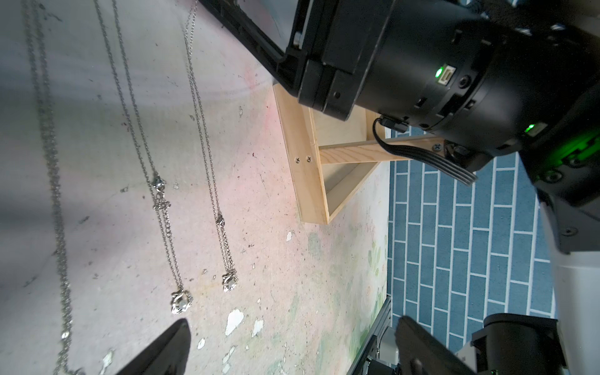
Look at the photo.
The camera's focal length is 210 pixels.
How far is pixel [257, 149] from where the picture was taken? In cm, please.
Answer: The depth is 20.3 cm.
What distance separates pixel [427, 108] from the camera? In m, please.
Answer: Looks like 0.118 m.
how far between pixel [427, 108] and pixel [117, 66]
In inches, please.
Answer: Around 6.9 in, point to point.
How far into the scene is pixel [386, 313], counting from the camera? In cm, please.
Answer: It's roughly 70.7 cm from the lens.
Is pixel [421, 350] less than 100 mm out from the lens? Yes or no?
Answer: yes
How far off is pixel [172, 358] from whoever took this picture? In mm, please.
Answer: Maybe 77 mm.
